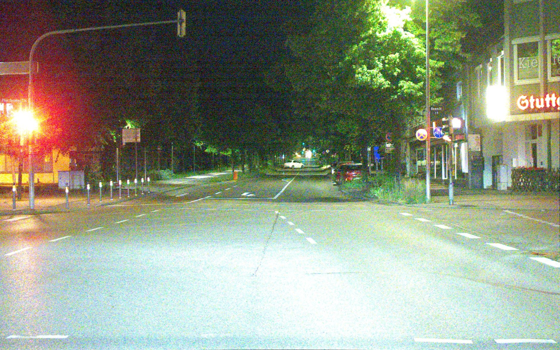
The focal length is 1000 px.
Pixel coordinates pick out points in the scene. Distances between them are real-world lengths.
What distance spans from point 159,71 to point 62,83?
19.7 feet

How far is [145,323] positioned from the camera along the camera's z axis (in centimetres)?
938

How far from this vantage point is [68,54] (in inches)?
2386

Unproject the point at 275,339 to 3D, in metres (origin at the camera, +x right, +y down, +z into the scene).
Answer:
(-0.02, 1.43, 8.54)

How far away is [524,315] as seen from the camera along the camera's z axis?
10.1 meters

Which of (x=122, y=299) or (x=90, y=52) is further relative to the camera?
(x=90, y=52)

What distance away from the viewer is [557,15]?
39197 millimetres

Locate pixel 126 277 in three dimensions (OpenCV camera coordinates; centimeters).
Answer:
(-196, 137, 1297)

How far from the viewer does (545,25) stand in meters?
39.6

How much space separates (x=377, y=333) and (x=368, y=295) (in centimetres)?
264

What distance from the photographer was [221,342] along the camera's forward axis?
837cm

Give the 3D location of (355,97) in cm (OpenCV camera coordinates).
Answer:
(313, -295, 4029)

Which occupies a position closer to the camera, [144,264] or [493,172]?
[144,264]

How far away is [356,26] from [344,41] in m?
1.14

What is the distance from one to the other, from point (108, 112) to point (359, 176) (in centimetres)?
1587

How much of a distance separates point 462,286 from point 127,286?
13.4 feet

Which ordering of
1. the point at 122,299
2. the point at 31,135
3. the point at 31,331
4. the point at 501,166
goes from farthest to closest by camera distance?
the point at 501,166 → the point at 31,135 → the point at 122,299 → the point at 31,331

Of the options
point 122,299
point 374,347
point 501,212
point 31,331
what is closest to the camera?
point 374,347

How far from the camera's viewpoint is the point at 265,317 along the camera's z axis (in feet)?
32.2

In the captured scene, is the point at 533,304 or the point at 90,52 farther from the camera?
the point at 90,52

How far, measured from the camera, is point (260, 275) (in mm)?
13237

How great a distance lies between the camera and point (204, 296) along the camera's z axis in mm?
11353

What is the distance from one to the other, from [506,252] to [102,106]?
43557mm
